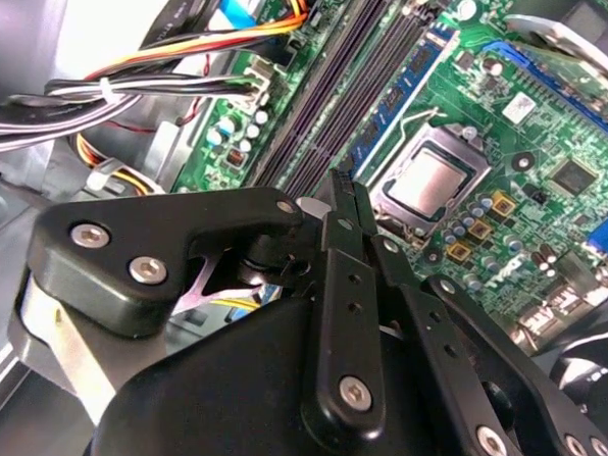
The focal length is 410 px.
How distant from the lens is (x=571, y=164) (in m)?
0.212

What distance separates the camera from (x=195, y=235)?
0.296 ft

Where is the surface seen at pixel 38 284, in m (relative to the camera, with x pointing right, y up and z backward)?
(-0.048, -0.010, -0.074)

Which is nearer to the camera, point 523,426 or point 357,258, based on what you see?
point 523,426

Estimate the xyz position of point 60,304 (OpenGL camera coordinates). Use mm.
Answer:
(-44, -14, -73)

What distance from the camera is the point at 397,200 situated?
0.226 metres

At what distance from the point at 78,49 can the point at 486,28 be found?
0.207 m

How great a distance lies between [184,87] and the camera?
15.7cm

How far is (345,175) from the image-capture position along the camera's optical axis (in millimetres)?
169

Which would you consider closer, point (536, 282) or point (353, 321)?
point (353, 321)

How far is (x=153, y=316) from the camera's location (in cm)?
7.3

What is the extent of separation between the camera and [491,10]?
0.178 meters

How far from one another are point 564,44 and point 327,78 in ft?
0.326

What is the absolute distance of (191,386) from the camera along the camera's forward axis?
0.203 feet

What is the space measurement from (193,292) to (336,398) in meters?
0.050

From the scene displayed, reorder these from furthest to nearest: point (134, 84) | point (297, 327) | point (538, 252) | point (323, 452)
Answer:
point (538, 252) → point (134, 84) → point (297, 327) → point (323, 452)

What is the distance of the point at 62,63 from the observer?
0.715ft

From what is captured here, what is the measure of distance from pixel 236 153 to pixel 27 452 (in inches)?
6.99

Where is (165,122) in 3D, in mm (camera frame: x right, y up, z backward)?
(-75, 57, -219)

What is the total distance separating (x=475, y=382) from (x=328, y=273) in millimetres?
38

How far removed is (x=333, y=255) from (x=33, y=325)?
6.5cm

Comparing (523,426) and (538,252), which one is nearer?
(523,426)

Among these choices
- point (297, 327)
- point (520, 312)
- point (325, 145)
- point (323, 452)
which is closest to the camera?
point (323, 452)
